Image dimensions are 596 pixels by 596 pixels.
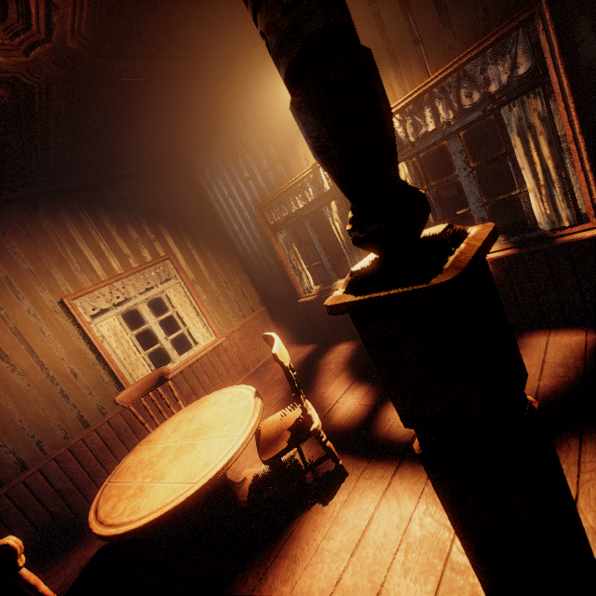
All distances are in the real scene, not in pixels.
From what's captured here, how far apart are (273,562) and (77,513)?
3.06m

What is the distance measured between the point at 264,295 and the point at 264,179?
2179 mm

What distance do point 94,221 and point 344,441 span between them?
170 inches

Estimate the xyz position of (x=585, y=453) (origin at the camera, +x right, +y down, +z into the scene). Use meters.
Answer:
(1.65, 0.89, 1.71)

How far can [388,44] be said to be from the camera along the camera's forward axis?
2598 mm

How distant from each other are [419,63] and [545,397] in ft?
9.29

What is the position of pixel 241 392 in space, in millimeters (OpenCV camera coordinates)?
(-514, 862, 2719)

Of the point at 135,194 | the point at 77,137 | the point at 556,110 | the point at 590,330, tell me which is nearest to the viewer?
the point at 556,110

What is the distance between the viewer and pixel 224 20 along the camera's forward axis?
290cm

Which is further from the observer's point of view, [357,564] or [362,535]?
[362,535]

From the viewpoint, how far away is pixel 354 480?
2.28m

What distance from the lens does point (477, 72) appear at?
228 cm

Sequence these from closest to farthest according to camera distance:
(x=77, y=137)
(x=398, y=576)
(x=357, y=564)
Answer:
(x=398, y=576) < (x=357, y=564) < (x=77, y=137)

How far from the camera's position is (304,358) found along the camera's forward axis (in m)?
4.80

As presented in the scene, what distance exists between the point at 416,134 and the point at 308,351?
11.2 feet

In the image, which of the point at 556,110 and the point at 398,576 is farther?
the point at 556,110

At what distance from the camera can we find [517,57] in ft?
6.89

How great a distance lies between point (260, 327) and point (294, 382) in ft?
11.5

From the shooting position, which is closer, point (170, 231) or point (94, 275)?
point (94, 275)

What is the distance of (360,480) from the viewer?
7.40 ft

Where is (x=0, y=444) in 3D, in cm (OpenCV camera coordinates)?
(-329, 162, 330)

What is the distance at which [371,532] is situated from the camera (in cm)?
188

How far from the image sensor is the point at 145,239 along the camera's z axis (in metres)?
4.59
